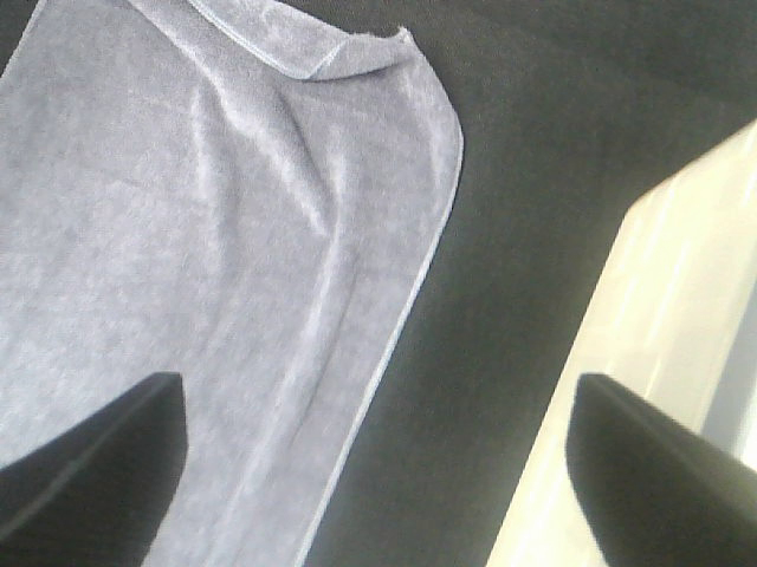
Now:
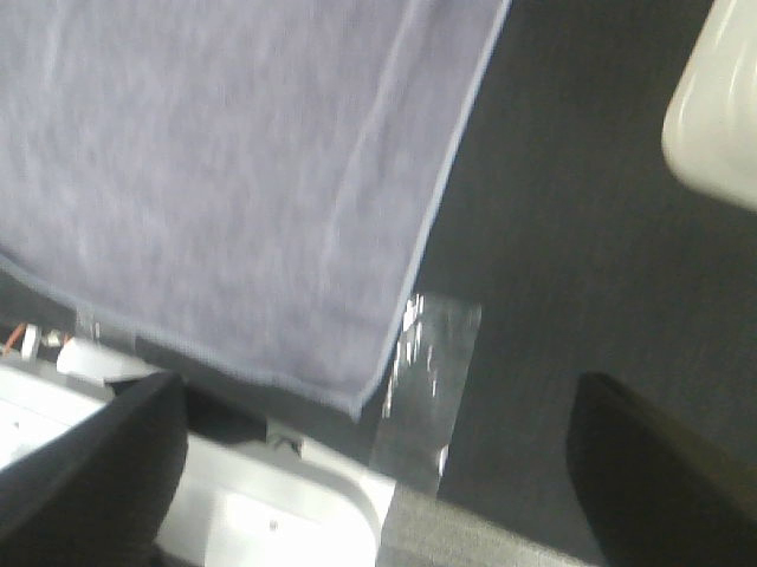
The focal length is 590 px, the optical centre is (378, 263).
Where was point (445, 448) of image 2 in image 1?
out of view
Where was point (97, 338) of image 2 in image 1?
out of view
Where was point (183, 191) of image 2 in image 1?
out of view
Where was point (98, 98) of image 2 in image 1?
out of view
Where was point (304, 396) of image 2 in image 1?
out of view
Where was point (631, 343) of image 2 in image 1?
out of view
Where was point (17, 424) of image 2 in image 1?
out of view
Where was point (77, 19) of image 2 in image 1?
out of view
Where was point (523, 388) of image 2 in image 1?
out of view
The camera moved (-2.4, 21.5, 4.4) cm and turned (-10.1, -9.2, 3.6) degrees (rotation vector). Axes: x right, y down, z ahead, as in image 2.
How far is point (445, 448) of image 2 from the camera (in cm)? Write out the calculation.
Same point in image 1: out of view, so can't triangulate
Estimated depth ≈ 35.5 cm
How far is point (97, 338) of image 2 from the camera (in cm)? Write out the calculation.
Same point in image 1: out of view, so can't triangulate
Estimated depth ≈ 37.9 cm
